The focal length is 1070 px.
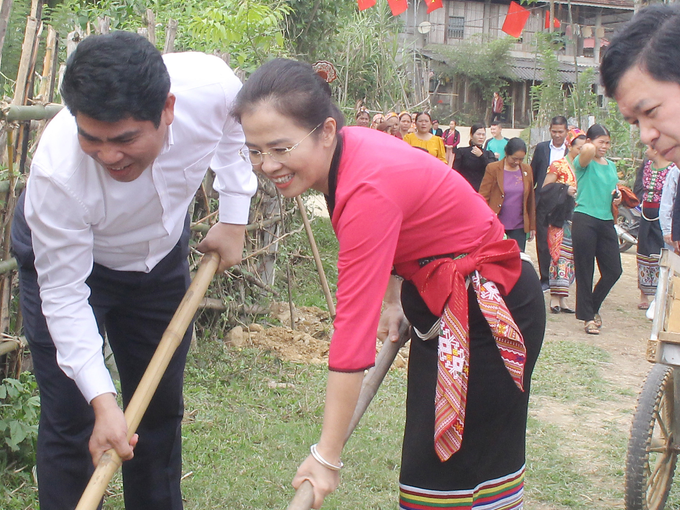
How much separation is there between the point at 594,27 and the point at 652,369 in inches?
1474

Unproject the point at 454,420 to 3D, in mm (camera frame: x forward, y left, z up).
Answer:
(2630, -282, -409)

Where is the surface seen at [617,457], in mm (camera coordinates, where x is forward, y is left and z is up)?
(5492, -1413, -1038)

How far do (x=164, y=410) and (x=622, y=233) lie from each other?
7.13 meters

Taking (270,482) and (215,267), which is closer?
(215,267)

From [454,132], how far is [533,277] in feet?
40.5

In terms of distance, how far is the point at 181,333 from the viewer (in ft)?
9.97

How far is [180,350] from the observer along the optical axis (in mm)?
3348

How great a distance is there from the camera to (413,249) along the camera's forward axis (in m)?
2.72

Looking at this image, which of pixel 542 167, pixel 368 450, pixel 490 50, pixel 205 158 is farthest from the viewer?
pixel 490 50

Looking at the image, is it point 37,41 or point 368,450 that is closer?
point 37,41

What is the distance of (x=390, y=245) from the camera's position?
8.13 ft

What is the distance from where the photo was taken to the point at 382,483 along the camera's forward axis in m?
4.63

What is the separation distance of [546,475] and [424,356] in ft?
8.39

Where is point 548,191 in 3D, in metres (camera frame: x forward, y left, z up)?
(9.64, -1.83, 0.54)

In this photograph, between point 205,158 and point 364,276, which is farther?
point 205,158

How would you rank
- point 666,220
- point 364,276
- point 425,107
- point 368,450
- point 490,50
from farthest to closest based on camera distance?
point 490,50, point 425,107, point 666,220, point 368,450, point 364,276

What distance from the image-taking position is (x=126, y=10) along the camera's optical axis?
969 cm

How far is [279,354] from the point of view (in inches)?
267

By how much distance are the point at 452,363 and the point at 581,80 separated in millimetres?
22387

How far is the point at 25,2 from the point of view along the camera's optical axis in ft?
54.1

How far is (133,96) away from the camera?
2.44 m

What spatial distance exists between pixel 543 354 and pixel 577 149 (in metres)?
2.49
